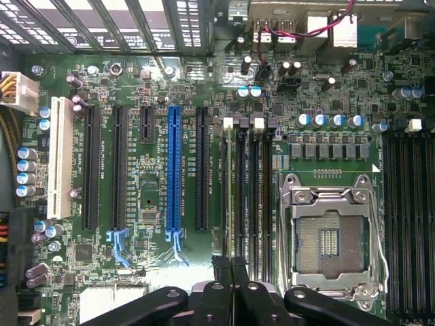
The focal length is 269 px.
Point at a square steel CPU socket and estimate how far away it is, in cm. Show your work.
Pixel: (332, 234)
Opposite edges: (278, 241), (380, 242)
Apparent size = √((380 - 278)² + (242 - 241)²) = 102 px
Physical size ≈ 7.8 cm
Distance from the camera = focal length · physical size / apparent size = 269 · 7.8 / 102 = 20.6 cm
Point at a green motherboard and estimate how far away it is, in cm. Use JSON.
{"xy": [153, 176], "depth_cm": 20.2}
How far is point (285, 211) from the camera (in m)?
0.201
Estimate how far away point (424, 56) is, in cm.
21.4
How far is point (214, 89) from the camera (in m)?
0.207
